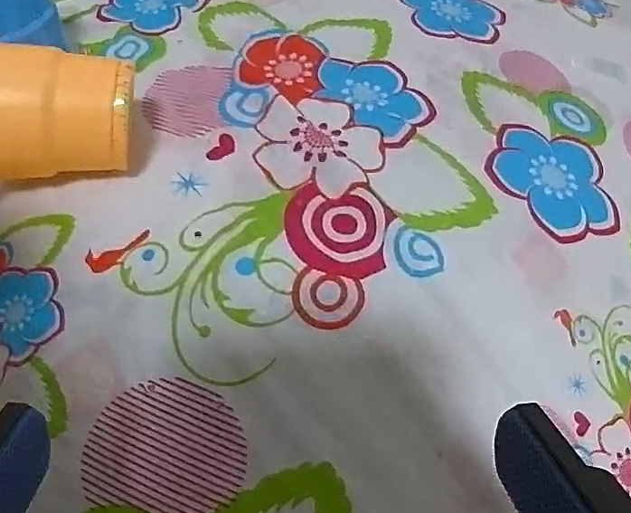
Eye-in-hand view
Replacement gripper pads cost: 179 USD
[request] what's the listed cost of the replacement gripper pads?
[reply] 179 USD
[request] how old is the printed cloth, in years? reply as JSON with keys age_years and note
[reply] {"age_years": null, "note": "can't tell the cloth's age from a photo"}
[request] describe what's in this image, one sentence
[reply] A white cloth printed with flowers, swirls and circles, with a yellow-orange rounded object and part of a blue one at the upper left, and two dark gripper fingertips at the bottom.
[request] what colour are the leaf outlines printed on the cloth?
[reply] Green
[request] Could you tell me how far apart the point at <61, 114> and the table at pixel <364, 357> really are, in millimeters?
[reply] 157
